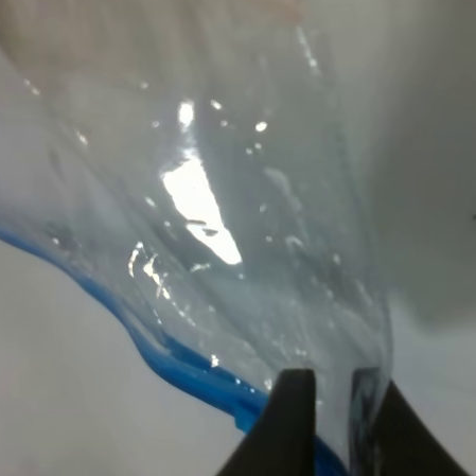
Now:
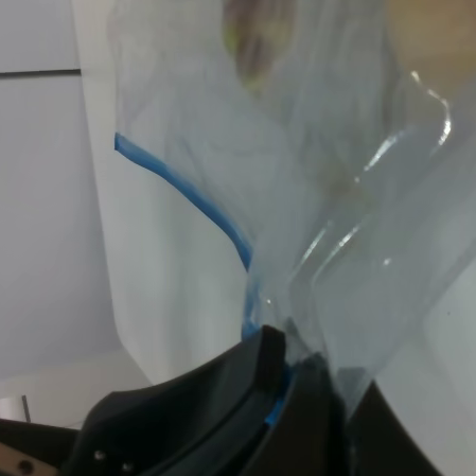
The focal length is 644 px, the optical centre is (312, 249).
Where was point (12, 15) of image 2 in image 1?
out of view
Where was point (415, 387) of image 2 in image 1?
[80, 320]
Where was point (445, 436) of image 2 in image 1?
[120, 369]
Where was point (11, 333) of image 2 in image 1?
out of view
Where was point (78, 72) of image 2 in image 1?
out of view
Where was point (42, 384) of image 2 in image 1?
out of view
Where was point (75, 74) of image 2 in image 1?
out of view
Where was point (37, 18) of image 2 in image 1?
out of view
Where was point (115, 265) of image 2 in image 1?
out of view
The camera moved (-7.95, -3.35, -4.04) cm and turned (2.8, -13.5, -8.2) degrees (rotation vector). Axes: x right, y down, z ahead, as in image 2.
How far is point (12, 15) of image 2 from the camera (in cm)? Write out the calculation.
In image 1: out of view, so can't triangulate
Depth by eye ≈ 59.3 cm
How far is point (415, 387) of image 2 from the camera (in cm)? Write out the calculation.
In image 1: (80, 320)
Lens distortion: small
Corrected for the turn = (80, 320) rotated by (-2.8, 13.5, 8.2) degrees = (230, 326)
Shift in x = 230 − 415 = -185 px
Pixels from centre = 230 − 312 = -82 px
Depth = (focal length × move right − pixels from centre × move ahead) ÷ shift = (644 × (-7.95) − (-82) × (-4.04)) ÷ (-185) = (-5119.8 − 331.28) ÷ (-185) = -5451.08 ÷ (-185) = 29.5 cm
